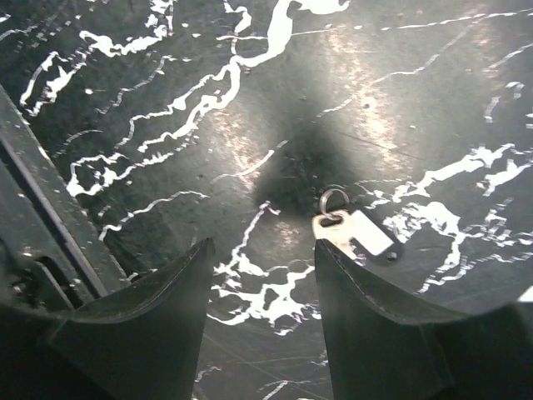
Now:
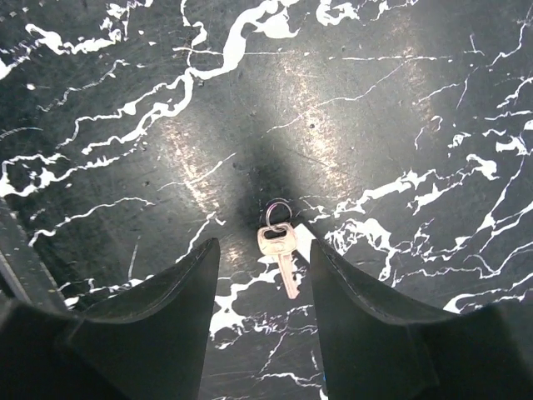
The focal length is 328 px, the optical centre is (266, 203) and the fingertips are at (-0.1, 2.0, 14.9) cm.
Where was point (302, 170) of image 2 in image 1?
[357, 154]
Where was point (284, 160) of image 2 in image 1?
[337, 145]
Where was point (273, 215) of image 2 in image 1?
[329, 202]
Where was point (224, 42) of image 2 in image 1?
[268, 25]
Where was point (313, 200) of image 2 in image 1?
[370, 185]
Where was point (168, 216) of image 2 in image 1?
[223, 207]
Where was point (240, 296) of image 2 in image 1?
[298, 284]
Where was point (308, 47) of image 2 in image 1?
[360, 20]
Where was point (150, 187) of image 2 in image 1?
[204, 180]
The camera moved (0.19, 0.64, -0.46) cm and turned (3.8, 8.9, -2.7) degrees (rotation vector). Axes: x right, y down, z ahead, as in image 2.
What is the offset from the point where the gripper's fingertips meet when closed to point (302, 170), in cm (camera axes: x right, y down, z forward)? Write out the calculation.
In image 1: (357, 154)
Lens distortion: small
Without the rotation = (357, 154) rotated by (-3.8, -8.9, 2.7) degrees = (305, 180)
Shift in y = 180 − 170 = 10 px
Pixels from centre = 180 − 203 = -23 px
Depth = (focal length × move down − pixels from centre × move ahead) ÷ shift = (328 × 0.64 − (-23) × (-0.46)) ÷ 10 = (209.92 − 10.58) ÷ 10 = 199.34 ÷ 10 = 19.9 cm
Right of the camera = (x − centre x) × depth ÷ focal length = (302 − 266) × 19.9 ÷ 328 = 2.2 cm
Down from the camera = (y − centre y) × depth ÷ focal length = (170 − 203) × 19.9 ÷ 328 = -2.0 cm
Offset = (right, down, depth) − fingertips = (2.2, -2.0, 19.9) − (-0.1, 2.0, 14.9) = (2.3, -4.0, 5.0) cm
Between the fingers? no
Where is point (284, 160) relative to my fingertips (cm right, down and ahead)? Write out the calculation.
In image 1: (337, 145)
Lens distortion: small
Without the rotation = (337, 145) rotated by (-3.8, -8.9, 2.7) degrees = (287, 170)
Shift in y = 170 − 160 = 10 px
Pixels from centre = 170 − 203 = -33 px
Depth = (focal length × move down − pixels from centre × move ahead) ÷ shift = (328 × 0.64 − (-33) × (-0.46)) ÷ 10 = (209.92 − 15.18) ÷ 10 = 194.74 ÷ 10 = 19.5 cm
Right of the camera = (x − centre x) × depth ÷ focal length = (284 − 266) × 19.5 ÷ 328 = 1.1 cm
Down from the camera = (y − centre y) × depth ÷ focal length = (160 − 203) × 19.5 ÷ 328 = -2.6 cm
Offset = (right, down, depth) − fingertips = (1.1, -2.6, 19.5) − (-0.1, 2.0, 14.9) = (1.2, -4.6, 4.6) cm
Between the fingers? no
